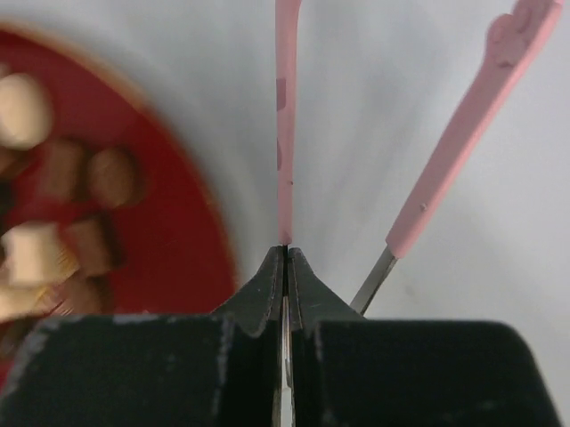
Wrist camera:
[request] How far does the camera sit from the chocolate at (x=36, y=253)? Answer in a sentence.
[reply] Its depth is about 0.207 metres.
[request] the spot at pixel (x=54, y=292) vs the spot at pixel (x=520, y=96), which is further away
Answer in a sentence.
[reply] I think the spot at pixel (x=54, y=292).
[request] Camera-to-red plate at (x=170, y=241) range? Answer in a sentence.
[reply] I'd estimate 0.211 metres.
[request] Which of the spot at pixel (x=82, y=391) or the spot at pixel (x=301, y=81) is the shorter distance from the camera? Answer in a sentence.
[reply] That would be the spot at pixel (x=82, y=391).
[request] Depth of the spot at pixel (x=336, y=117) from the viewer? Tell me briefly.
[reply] 0.185 metres, roughly.
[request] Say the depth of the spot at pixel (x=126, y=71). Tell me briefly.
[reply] Maybe 0.194 metres.
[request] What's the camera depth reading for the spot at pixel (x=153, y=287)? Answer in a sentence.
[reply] That's 0.221 metres.
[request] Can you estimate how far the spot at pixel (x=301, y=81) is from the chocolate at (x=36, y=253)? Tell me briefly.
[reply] Looks like 0.186 metres.
